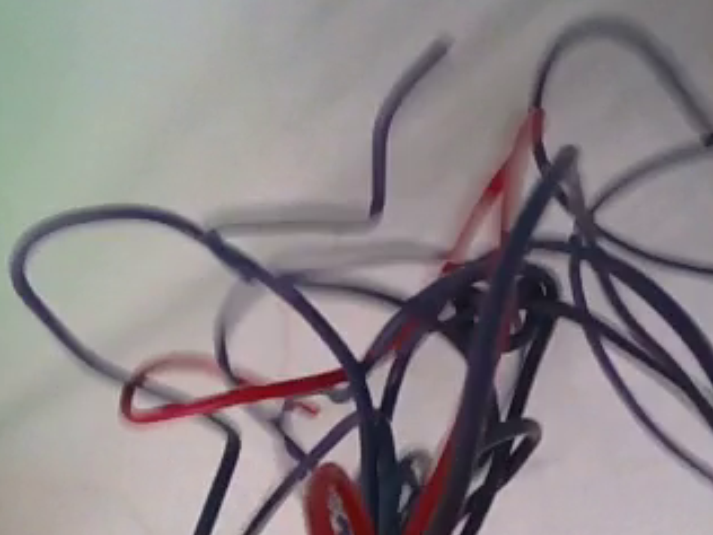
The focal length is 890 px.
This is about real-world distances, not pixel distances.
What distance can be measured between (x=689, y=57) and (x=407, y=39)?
0.054m

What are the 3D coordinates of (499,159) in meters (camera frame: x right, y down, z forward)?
(0.027, -0.020, 0.164)

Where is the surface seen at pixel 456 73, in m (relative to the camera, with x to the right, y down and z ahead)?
(0.019, -0.036, 0.165)

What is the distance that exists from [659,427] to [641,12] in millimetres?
73

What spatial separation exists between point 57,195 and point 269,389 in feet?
0.291

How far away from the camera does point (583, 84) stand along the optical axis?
15.1cm

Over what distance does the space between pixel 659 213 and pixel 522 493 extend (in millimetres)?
67

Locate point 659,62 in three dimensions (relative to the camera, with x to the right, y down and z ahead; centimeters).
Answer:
(4.9, -3.3, 14.2)

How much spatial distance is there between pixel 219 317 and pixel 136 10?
7.7 cm

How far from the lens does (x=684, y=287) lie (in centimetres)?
14.9

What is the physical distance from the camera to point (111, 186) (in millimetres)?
237

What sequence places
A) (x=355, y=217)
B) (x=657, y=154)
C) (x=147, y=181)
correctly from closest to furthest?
1. (x=657, y=154)
2. (x=355, y=217)
3. (x=147, y=181)

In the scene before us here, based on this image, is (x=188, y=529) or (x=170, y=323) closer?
(x=170, y=323)

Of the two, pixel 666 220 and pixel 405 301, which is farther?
pixel 405 301

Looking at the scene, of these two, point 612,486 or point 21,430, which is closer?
point 612,486

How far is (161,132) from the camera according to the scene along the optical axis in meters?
0.219

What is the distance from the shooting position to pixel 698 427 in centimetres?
15.5

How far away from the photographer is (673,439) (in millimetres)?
158

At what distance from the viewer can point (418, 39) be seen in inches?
6.60

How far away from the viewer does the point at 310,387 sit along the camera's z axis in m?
0.206

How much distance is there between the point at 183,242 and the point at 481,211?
0.287ft

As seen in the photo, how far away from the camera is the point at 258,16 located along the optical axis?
19.0cm

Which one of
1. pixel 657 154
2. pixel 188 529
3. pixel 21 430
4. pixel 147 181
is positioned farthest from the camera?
pixel 21 430
